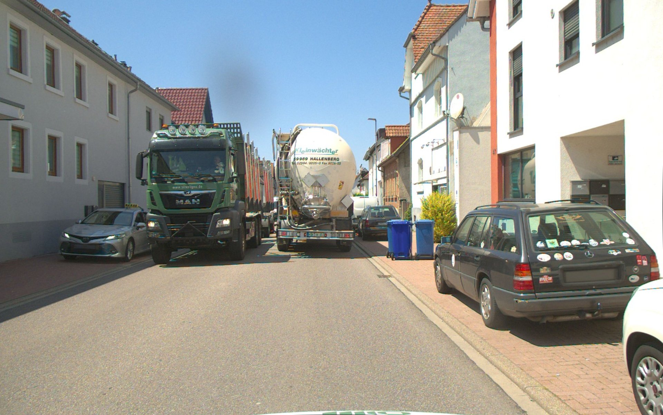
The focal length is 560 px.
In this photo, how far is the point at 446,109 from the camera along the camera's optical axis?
22.1m

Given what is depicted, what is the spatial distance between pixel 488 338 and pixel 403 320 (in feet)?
4.70

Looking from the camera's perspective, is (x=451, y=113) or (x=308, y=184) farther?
(x=451, y=113)

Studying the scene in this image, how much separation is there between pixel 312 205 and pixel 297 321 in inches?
340

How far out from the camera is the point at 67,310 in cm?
882

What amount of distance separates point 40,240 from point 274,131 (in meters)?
7.67

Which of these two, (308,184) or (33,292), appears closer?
(33,292)

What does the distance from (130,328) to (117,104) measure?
18.6m

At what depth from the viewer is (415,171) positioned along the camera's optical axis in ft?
99.3

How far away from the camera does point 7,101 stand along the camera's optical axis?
1497 centimetres

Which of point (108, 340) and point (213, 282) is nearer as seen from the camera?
point (108, 340)

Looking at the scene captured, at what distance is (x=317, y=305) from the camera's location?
8.48 m

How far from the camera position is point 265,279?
37.2 ft

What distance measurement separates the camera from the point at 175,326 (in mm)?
7124

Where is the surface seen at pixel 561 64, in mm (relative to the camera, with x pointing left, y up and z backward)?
(-4842, 2869, -11993)

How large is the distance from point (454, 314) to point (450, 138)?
15001mm

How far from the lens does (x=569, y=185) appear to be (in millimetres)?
12098

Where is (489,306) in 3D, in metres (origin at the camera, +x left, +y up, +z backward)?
(-1.92, -1.23, -7.01)

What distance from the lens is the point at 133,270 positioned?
46.8 ft

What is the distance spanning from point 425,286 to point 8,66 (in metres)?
12.5

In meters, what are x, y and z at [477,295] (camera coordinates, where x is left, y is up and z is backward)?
(-1.84, -1.14, -7.31)

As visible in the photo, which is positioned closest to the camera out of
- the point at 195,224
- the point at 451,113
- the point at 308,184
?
the point at 195,224

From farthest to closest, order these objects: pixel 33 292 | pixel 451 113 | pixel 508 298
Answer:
pixel 451 113
pixel 33 292
pixel 508 298
